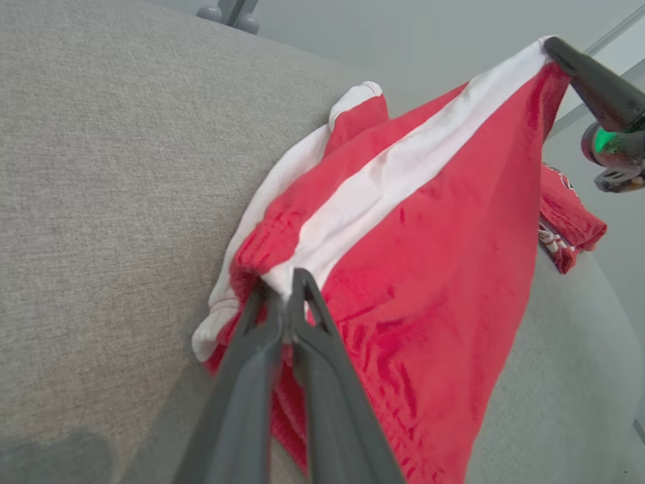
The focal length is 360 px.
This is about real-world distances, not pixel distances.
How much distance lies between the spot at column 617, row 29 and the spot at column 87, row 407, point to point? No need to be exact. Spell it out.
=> one hundred forty-three centimetres
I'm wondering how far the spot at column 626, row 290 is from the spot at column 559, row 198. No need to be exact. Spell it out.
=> ninety-two centimetres
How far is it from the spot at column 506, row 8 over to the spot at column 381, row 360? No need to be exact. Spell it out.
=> ninety-six centimetres
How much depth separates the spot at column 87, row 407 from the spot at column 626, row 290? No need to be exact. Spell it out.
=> ninety-eight centimetres
